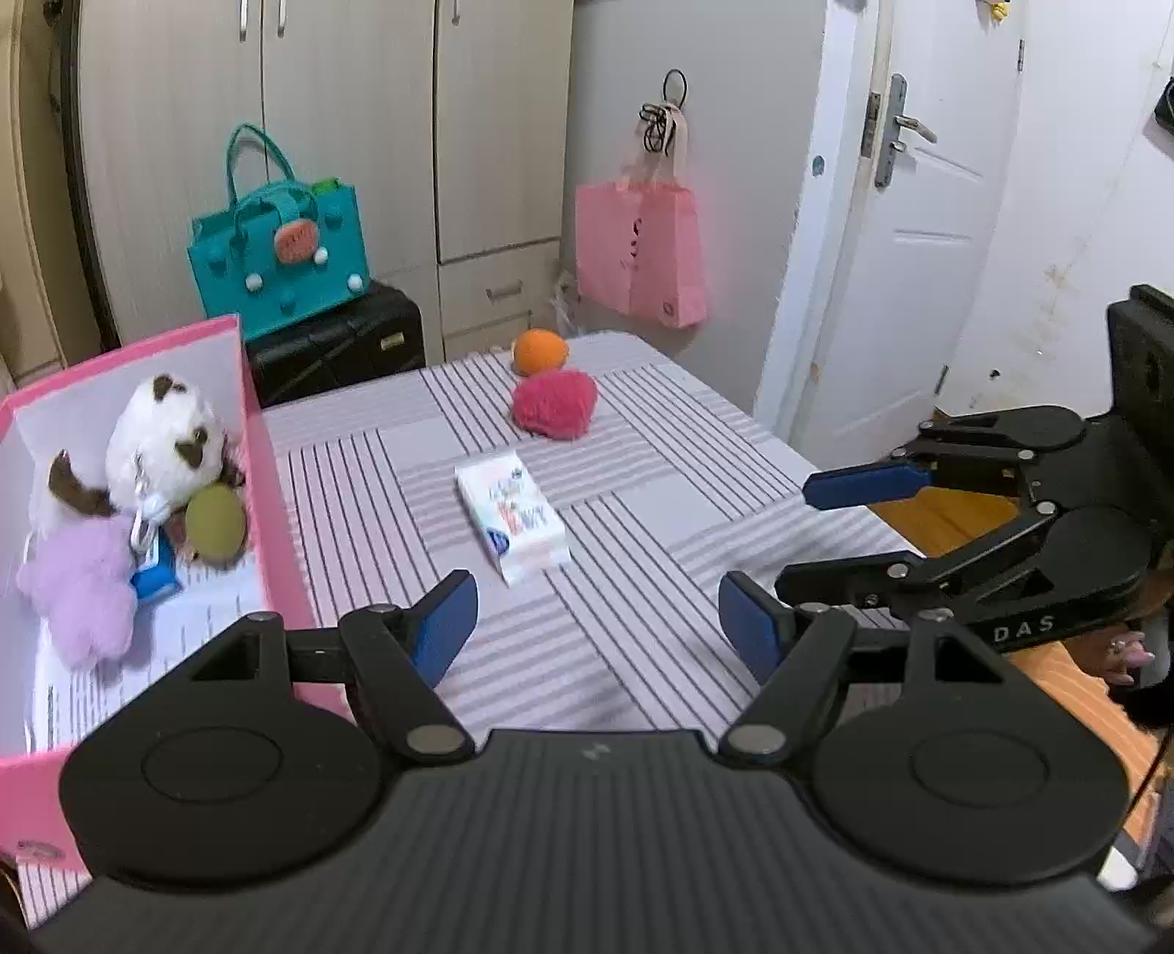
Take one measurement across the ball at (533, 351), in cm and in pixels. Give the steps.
Physical span ~ 4.8 cm
Endpoints: (512, 358), (565, 341)
Span in pixels = sqrt((565 - 512)**2 + (358 - 341)**2) = 56 px
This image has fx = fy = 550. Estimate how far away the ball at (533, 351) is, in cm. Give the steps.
Depth = focal length * physical span / span in pixels = 550 * 4.8 / 56 = 47.1 cm
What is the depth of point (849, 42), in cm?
62.6
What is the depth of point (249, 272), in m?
0.710
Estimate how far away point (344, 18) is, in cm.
68.7
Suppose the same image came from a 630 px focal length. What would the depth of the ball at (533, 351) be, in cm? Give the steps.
Depth = focal length * physical span / span in pixels = 630 * 4.8 / 56 = 54.0 cm
